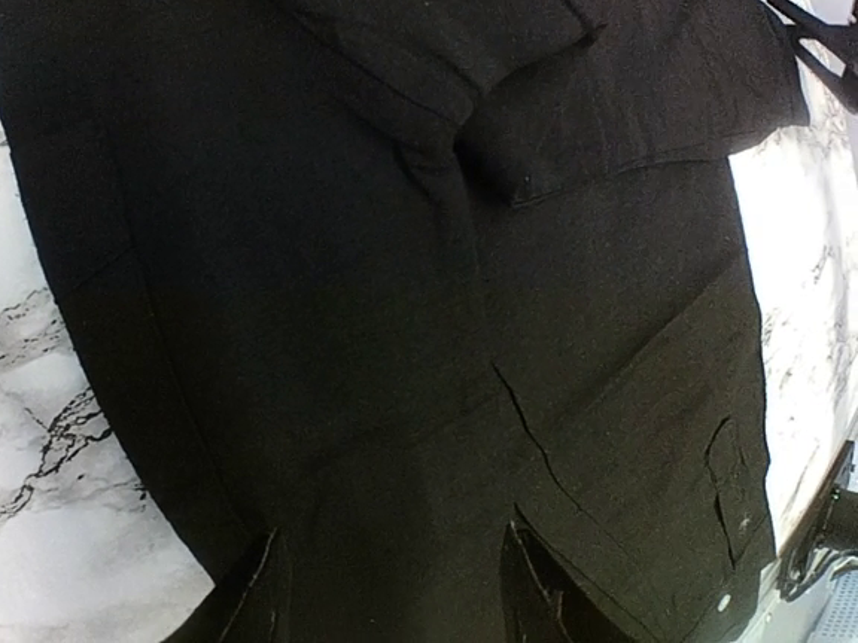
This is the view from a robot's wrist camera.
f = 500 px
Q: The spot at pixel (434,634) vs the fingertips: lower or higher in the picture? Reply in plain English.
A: The spot at pixel (434,634) is lower in the picture.
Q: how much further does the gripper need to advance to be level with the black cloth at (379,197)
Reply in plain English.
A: The fingertips would draw level with the black cloth at (379,197) after a forward move of 6.0 centimeters.
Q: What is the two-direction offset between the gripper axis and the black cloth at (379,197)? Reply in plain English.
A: In the end effector's frame, pointing the fingers straight at the black cloth at (379,197) calls for a shift of 0.4 centimeters to the left and 5.8 centimeters up.
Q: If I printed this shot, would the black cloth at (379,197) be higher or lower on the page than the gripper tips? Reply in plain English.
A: The black cloth at (379,197) is higher in the shot.
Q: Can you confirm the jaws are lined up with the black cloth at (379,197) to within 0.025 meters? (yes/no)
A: no
